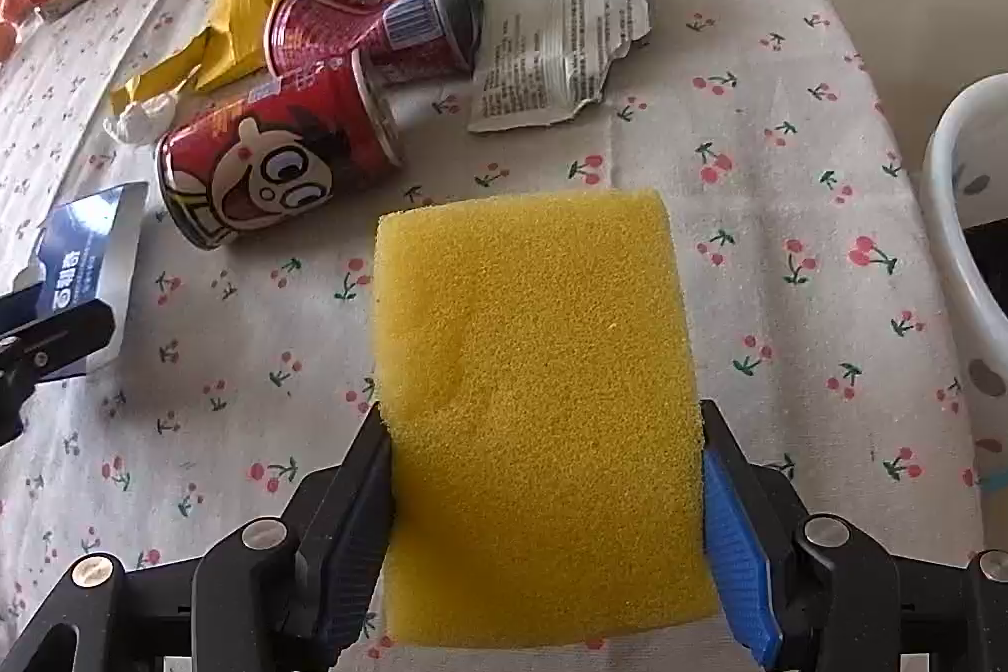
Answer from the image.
To pick up the yellow sponge, how wide is it across? (in inches)
=> 2.2 inches
If you measured straight from the yellow sponge at (538,406) to the white wrapper at (558,46) with a ruler, what would you get? (in inches)
=> 6.5 inches
